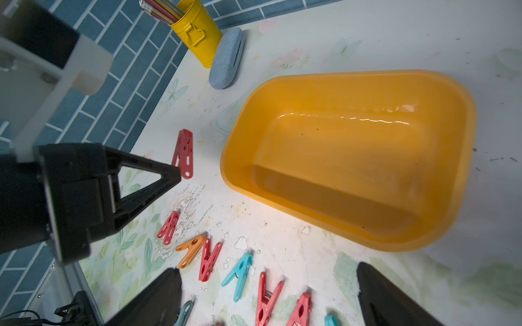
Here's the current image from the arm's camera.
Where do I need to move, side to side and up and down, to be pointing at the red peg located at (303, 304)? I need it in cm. right by 4.3, down by 12.6
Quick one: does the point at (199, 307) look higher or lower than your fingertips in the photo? lower
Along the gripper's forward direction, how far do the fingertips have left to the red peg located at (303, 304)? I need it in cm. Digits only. 5.6
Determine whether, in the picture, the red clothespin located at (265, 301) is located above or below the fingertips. below
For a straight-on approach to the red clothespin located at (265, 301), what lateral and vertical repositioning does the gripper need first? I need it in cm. right by 0.1, down by 14.7
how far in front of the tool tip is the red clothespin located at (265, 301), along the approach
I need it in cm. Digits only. 7.1
